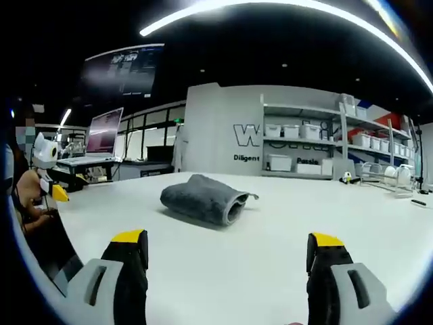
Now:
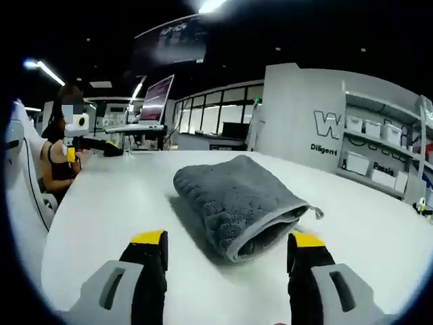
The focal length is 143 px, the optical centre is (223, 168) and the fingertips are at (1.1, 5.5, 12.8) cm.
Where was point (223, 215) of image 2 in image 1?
[214, 202]
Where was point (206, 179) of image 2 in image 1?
[189, 189]
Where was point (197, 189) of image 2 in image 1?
[189, 196]
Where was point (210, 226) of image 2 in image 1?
[208, 211]
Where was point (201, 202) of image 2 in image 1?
[197, 201]
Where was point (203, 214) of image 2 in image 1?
[200, 208]
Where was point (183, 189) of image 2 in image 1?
[178, 199]
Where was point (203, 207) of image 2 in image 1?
[200, 203]
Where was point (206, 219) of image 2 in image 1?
[204, 209]
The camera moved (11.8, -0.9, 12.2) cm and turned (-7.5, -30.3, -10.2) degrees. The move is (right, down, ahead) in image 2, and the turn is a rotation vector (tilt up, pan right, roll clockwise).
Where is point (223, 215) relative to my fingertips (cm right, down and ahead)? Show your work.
Same point in image 1: (214, 202)
Lens distortion: small
Without the rotation = (214, 202) rotated by (7.5, 30.3, 10.2) degrees = (289, 190)
Disparity in x = 289 - 223 = 66 px
Pixels from centre = 289 - 223 = 66 px
Depth = (focal length * move right - pixels from centre * move ahead) / disparity = (143 * 11.8 - 66 * 12.2) / 66 = (1687.4 - 805.2) / 66 = 882.2 / 66 = 13.4 cm
Right of the camera ~ 0.0 cm
Down from the camera ~ 4.6 cm
From the fingertips = (right, down, depth) - fingertips = (0.0, 4.6, 13.4) - (1.1, 5.5, 12.8) = (-1.1, -0.9, 0.6) cm
Would closing now pinch that exact spot? maybe
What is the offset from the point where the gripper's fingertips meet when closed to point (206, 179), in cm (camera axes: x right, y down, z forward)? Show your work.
Same point in image 1: (189, 189)
Lens distortion: small
Without the rotation = (189, 189) rotated by (7.5, 30.3, 10.2) degrees = (265, 170)
Disparity in x = 265 - 206 = 59 px
Pixels from centre = 265 - 223 = 42 px
Depth = (focal length * move right - pixels from centre * move ahead) / disparity = (143 * 11.8 - 42 * 12.2) / 59 = (1687.4 - 512.4) / 59 = 1175 / 59 = 19.9 cm
Right of the camera = (x - centre x) * depth / focal length = (206 - 223) * 19.9 / 143 = -2.4 cm
Down from the camera = (y - centre y) * depth / focal length = (179 - 168) * 19.9 / 143 = 1.5 cm
From the fingertips = (right, down, depth) - fingertips = (-2.4, 1.5, 19.9) - (1.1, 5.5, 12.8) = (-3.5, -4.0, 7.1) cm
Would closing now pinch that exact spot? no
